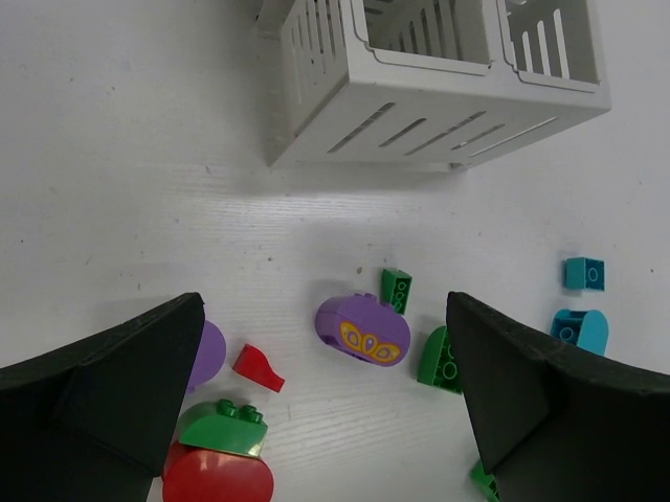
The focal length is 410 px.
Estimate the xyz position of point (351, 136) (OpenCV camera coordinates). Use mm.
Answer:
(8, -74, 253)

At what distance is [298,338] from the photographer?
0.954 ft

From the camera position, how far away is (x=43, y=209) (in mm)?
233

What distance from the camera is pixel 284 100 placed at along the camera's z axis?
302mm

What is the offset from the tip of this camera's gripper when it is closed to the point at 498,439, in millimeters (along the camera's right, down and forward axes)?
(47, 30, -46)

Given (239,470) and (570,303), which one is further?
(570,303)

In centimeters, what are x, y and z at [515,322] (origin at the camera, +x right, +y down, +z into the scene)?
(4.8, 1.8, 11.0)

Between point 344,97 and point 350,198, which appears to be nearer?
point 344,97

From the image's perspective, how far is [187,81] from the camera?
0.899 ft

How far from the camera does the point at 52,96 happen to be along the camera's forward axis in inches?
9.46

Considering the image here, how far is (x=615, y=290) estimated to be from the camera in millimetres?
447

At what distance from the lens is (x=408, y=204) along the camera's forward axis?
0.34 meters

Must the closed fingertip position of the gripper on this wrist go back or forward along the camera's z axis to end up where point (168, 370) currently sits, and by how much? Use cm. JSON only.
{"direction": "back", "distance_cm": 2.8}

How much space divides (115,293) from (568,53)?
327mm

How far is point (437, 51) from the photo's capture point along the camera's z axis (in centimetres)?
25.0

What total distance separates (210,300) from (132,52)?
0.17 m

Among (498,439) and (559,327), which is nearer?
(498,439)

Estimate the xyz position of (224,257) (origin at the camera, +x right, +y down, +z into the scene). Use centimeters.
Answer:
(-7.6, 0.1, 27.4)

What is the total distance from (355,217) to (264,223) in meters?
0.07

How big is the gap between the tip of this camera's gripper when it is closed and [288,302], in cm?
14.5

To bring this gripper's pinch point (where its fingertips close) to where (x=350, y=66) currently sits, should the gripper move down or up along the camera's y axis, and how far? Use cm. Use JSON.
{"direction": "up", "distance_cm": 10.0}

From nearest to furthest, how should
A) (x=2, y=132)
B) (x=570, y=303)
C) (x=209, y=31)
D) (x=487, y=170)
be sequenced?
(x=2, y=132) → (x=209, y=31) → (x=487, y=170) → (x=570, y=303)

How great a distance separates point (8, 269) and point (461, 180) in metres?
0.34

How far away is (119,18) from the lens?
26.0cm

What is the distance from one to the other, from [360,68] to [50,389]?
164 mm

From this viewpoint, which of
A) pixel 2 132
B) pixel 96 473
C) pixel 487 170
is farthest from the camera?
pixel 487 170

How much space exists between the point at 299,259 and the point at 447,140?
132mm
